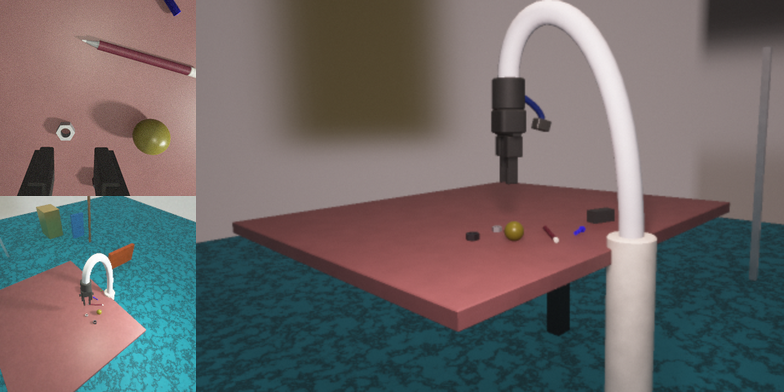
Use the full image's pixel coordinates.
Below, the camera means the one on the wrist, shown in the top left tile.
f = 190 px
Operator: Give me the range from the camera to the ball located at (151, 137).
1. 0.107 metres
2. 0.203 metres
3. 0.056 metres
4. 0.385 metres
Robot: 2. 0.203 metres
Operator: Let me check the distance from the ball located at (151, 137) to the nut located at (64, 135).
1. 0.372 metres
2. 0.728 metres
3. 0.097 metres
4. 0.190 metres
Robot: 3. 0.097 metres
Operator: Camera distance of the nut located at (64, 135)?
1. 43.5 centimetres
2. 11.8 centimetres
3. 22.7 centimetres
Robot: 3. 22.7 centimetres
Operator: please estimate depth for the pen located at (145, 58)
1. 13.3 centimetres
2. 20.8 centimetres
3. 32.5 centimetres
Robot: 2. 20.8 centimetres
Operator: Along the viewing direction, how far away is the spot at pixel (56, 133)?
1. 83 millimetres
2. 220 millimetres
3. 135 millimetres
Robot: 2. 220 millimetres
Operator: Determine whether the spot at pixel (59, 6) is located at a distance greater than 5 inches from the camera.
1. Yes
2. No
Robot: 1. Yes
